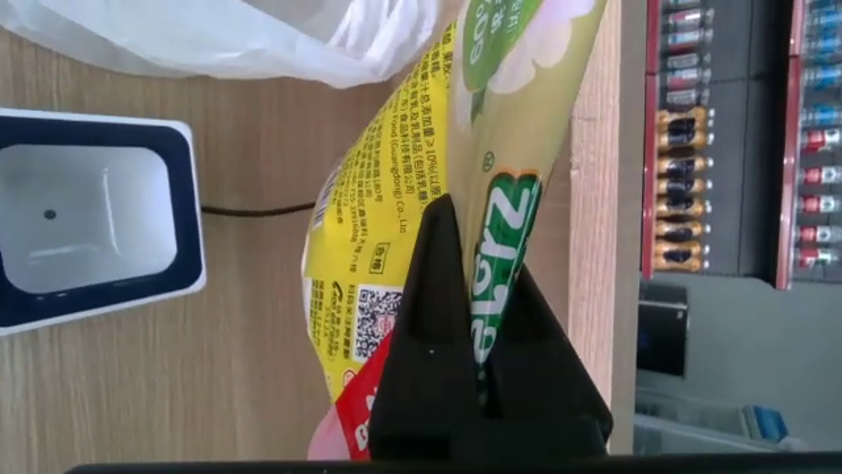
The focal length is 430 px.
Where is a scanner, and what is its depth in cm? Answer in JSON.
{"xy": [91, 216], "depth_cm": 19.5}
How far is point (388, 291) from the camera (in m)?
0.117
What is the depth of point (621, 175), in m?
0.246
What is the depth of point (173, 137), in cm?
21.8
